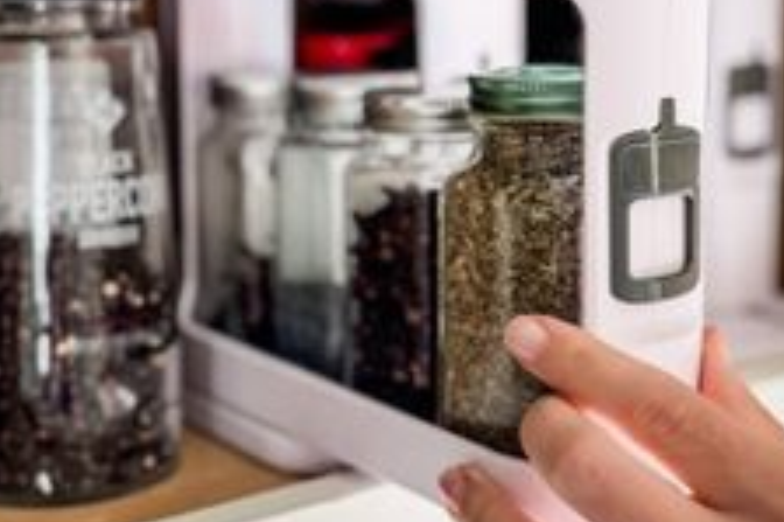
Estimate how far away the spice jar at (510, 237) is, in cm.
58.6
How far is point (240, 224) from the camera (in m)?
0.799
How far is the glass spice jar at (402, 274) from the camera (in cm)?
68.0
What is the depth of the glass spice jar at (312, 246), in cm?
75.6
